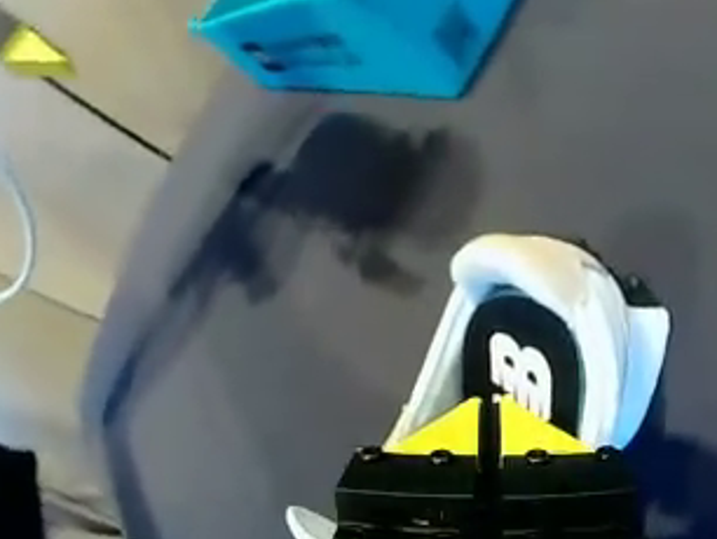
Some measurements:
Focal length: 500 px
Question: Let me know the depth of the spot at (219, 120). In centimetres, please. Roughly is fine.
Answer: 73

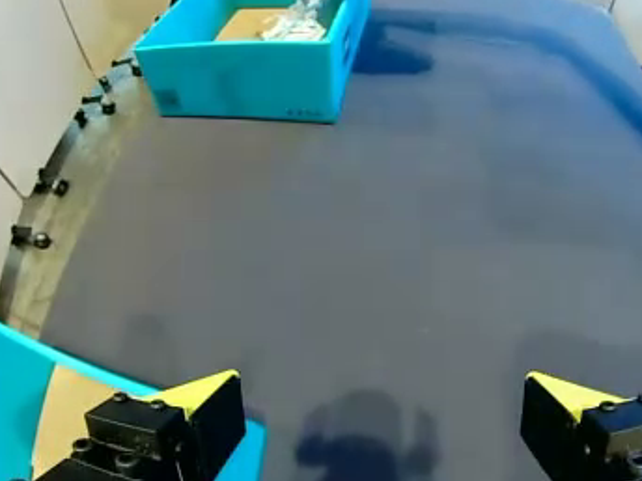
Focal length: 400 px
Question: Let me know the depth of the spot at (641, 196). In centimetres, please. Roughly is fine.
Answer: 45

